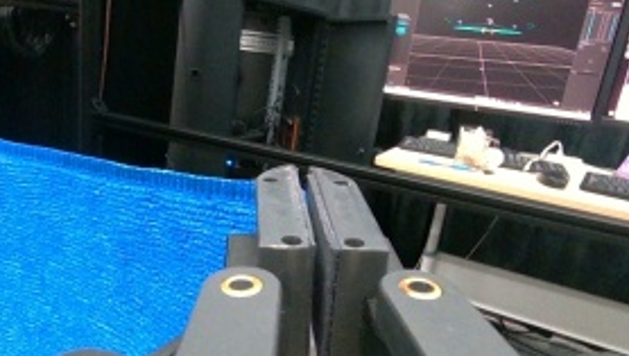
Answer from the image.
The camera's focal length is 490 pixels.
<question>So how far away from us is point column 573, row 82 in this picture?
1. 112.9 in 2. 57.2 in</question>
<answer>2</answer>
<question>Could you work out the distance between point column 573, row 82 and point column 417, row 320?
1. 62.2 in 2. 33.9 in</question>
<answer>1</answer>
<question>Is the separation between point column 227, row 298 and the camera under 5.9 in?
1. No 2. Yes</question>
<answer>2</answer>
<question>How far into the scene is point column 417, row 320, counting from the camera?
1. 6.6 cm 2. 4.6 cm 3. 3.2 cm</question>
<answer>1</answer>
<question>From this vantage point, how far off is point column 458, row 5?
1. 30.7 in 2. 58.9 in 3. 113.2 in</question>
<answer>2</answer>
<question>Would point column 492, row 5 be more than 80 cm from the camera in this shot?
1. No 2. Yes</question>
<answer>2</answer>
